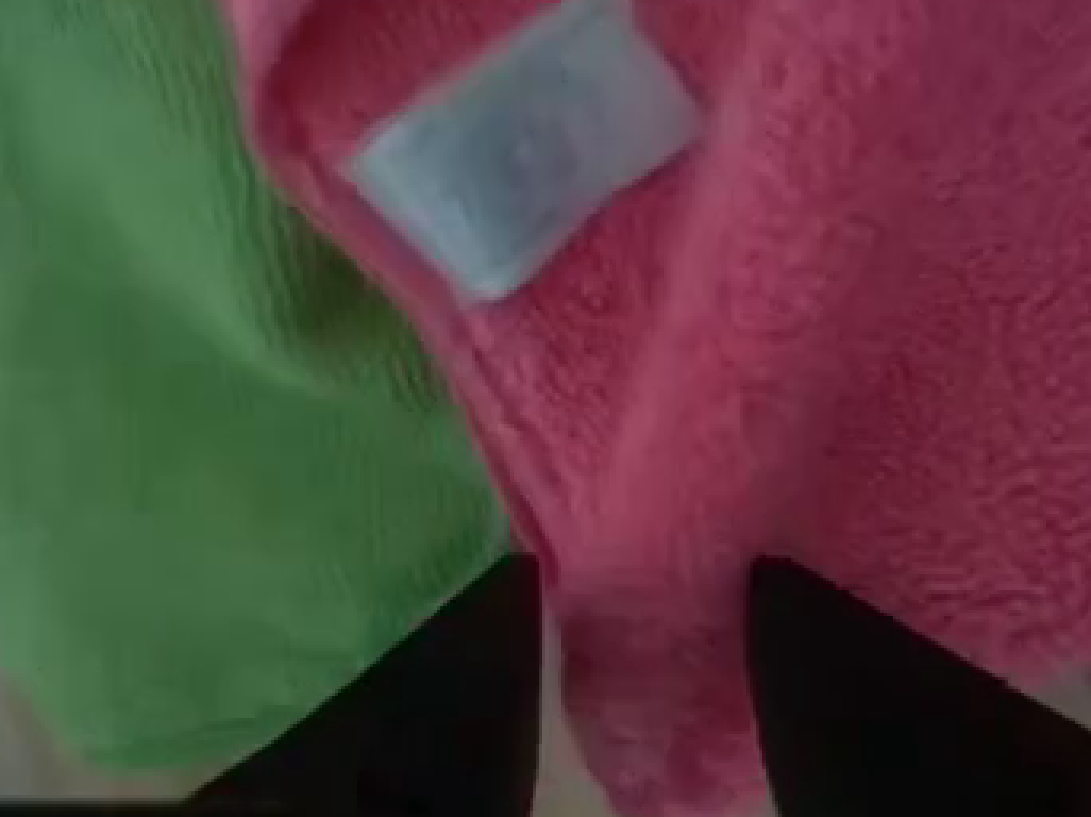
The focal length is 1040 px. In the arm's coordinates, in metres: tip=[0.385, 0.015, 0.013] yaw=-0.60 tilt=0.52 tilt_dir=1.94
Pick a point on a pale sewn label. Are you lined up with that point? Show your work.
Pale sewn label: at (521, 135)
Going straight down, the gripper lands at: (677, 605)
Offset right in the picture: about -0.012 m
Offset up in the picture: about 0.050 m
Picture right, in the arm's axes = (cos(yaw), sin(yaw)) = (cos(-0.60), sin(-0.60)) = (0.825, -0.565)
Picture up, in the arm's axes = (-sin(yaw), cos(yaw)) = (0.565, 0.825)
Move = offset right * picture right + offset up * picture up = -0.012 * (0.825, -0.565) + 0.050 * (0.565, 0.825) = (0.018, 0.048) m
New position = tip + move = (0.385, 0.015) + (0.018, 0.048) = (0.403, 0.063) m
Distance to move = sqrt(0.018^2 + 0.048^2) = 0.051 m
Lined up (within 0.02 m)? 0.051 >= 0.02, so no
